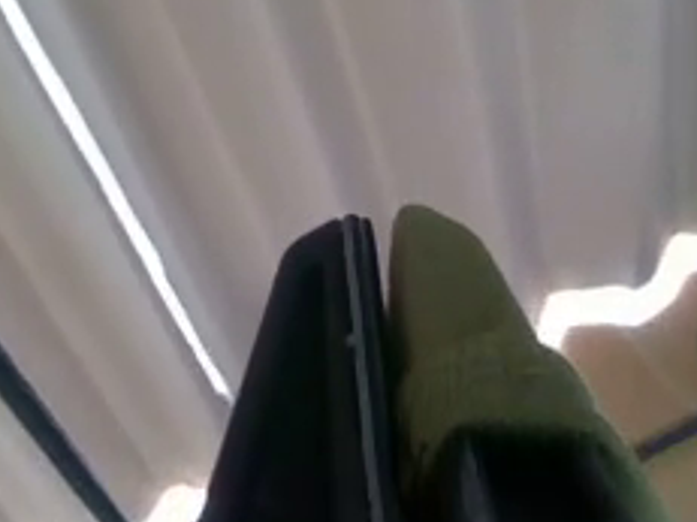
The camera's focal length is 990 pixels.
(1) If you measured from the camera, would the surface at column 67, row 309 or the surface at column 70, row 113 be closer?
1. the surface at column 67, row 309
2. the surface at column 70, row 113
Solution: 2.
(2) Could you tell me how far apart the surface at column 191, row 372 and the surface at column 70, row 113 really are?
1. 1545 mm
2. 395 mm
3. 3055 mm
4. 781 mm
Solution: 2.
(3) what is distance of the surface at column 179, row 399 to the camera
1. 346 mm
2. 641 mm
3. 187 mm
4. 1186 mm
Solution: 4.
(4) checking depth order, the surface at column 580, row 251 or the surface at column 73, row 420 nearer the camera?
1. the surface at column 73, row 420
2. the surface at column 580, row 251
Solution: 1.
